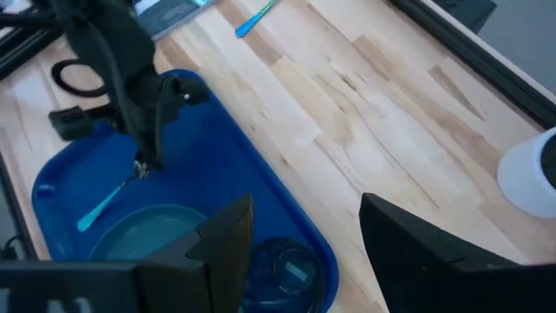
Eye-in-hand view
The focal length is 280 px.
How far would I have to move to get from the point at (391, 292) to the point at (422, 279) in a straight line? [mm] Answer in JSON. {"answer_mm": 19}
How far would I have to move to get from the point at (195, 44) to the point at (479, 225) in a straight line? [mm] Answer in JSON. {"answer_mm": 537}
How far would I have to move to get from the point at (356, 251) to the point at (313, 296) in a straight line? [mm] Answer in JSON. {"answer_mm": 81}
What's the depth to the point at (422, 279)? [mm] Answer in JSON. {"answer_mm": 67}
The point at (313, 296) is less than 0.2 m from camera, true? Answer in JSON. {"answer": false}
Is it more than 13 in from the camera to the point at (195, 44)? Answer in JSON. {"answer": true}
